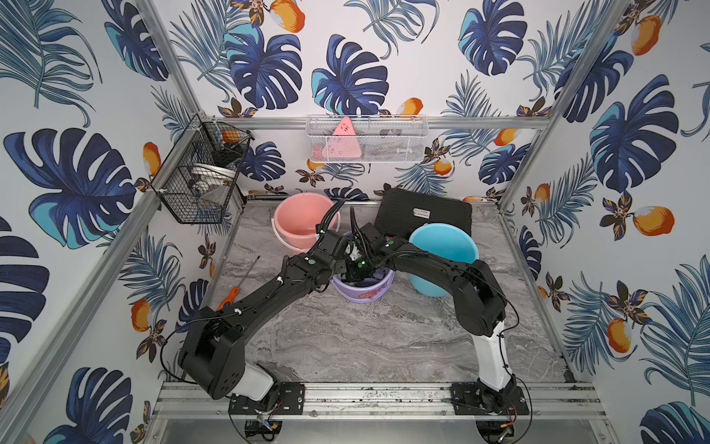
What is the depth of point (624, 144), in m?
0.70
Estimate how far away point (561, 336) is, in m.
0.92
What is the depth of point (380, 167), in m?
1.13
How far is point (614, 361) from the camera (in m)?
0.72
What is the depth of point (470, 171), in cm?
113.9
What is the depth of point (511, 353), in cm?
84.5
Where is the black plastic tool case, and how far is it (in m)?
(403, 211), 1.114 m
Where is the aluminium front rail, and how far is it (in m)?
(553, 402), 0.772 m
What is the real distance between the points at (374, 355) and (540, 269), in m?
0.69
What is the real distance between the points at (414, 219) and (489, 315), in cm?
59.9
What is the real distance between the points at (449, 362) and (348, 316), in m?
0.34
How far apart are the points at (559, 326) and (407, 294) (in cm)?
51.6
